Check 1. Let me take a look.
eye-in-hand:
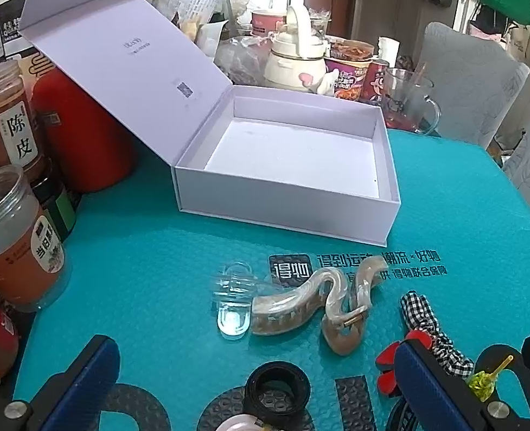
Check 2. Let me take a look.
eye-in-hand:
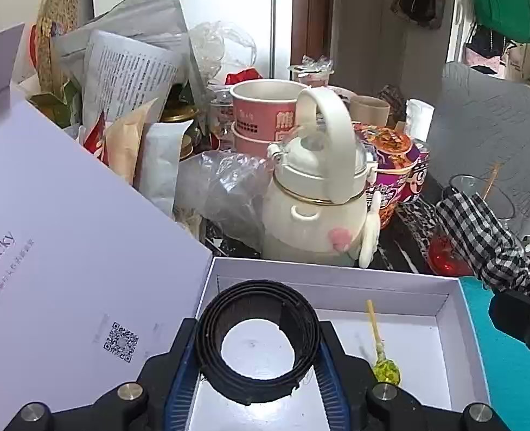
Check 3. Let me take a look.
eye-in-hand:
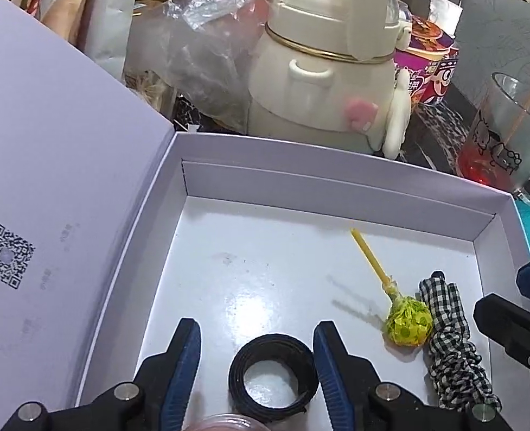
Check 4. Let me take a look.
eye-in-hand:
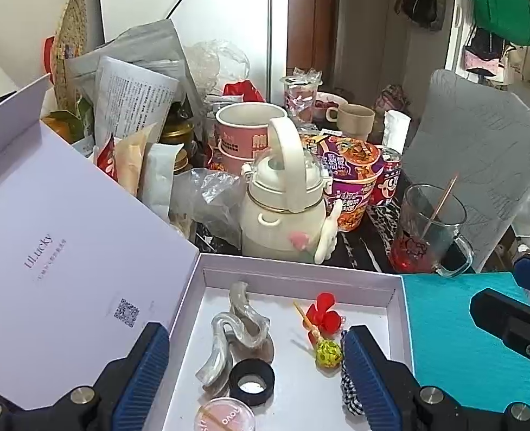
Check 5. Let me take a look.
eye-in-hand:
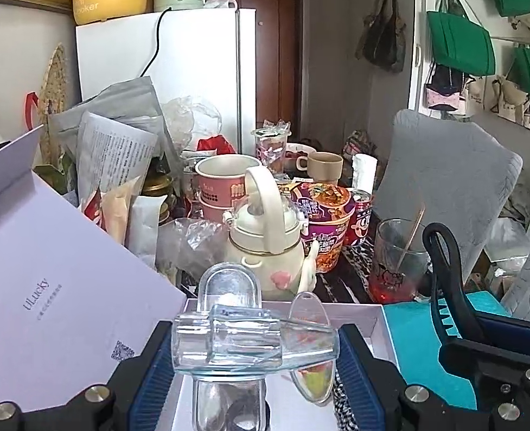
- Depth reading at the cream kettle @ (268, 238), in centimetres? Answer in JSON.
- {"estimate_cm": 33.8}
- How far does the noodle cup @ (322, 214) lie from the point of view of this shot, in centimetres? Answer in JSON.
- {"estimate_cm": 47.1}
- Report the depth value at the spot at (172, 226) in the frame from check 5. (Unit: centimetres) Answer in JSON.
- {"estimate_cm": 37.6}
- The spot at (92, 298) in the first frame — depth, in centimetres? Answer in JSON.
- {"estimate_cm": 26.2}
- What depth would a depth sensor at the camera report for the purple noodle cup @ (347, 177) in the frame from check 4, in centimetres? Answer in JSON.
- {"estimate_cm": 42.4}
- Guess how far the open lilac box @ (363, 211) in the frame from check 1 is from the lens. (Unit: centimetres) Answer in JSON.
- {"estimate_cm": 30.6}
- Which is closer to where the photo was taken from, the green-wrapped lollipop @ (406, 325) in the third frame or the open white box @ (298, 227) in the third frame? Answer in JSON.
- {"estimate": "green-wrapped lollipop"}
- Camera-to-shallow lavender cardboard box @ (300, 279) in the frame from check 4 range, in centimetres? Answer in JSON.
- {"estimate_cm": 35.2}
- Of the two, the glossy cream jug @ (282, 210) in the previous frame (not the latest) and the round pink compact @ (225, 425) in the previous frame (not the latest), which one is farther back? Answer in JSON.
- {"estimate": "glossy cream jug"}
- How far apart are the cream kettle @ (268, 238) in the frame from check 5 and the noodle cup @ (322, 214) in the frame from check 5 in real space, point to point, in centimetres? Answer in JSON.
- {"estimate_cm": 15.6}
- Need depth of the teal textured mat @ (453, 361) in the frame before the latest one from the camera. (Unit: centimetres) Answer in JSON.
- {"estimate_cm": 30.4}
